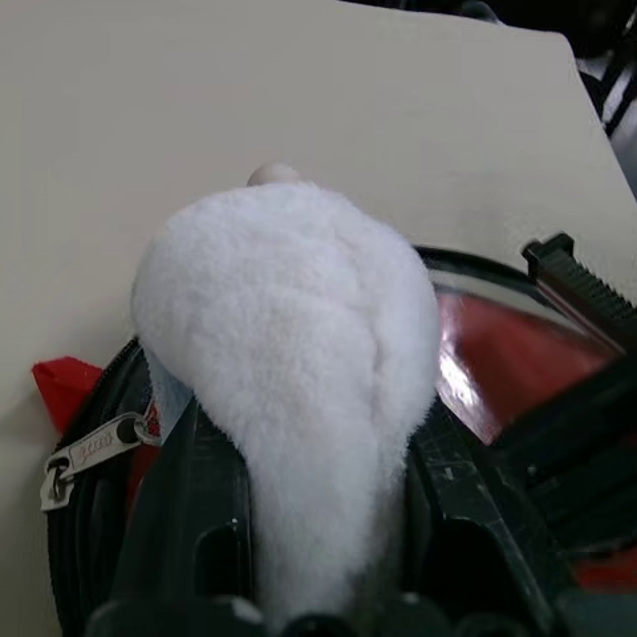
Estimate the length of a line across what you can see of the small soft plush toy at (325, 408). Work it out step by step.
Actual size: about 5.6 cm
Endpoints: (207, 198), (400, 540)
Size in pixels = sqrt((400 - 207)^2 + (540 - 198)^2) = 393 px
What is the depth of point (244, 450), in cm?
6.4
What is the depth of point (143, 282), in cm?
7.9
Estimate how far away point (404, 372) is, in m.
0.067
